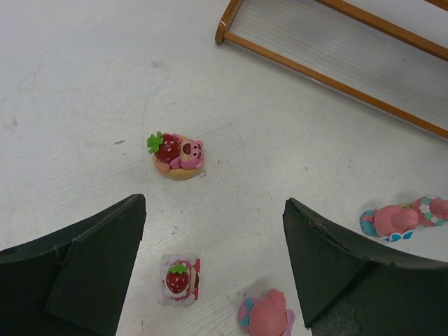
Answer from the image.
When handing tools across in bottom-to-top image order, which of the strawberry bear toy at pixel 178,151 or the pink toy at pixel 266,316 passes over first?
the pink toy
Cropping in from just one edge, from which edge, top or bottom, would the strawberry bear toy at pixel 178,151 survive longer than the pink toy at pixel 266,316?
bottom
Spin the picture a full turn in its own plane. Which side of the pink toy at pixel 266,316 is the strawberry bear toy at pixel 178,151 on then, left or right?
left
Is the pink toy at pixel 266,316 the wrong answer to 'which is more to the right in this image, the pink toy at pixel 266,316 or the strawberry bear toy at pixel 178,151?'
no
